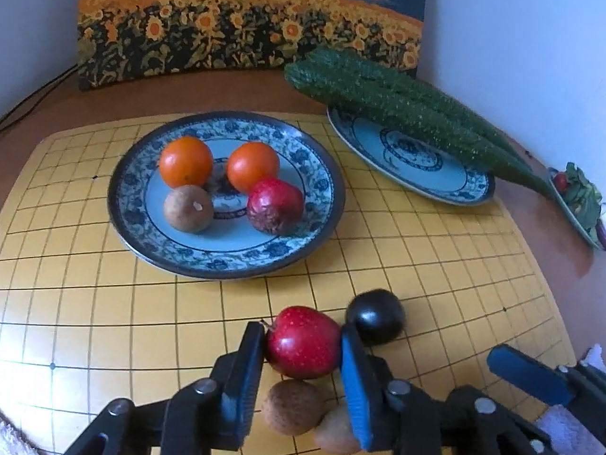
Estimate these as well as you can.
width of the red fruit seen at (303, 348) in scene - 2.8 cm
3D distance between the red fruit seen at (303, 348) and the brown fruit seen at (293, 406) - 2.3 cm
